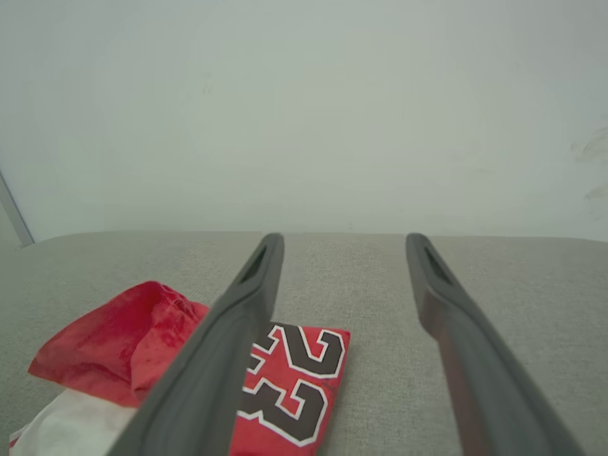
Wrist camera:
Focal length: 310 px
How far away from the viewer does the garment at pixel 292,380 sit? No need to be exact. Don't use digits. twenty-three centimetres
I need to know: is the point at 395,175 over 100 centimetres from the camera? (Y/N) N
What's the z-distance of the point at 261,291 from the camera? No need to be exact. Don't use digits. eight centimetres
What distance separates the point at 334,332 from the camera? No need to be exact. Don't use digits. twenty-six centimetres
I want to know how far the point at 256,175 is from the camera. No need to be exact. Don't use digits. seventy-one centimetres
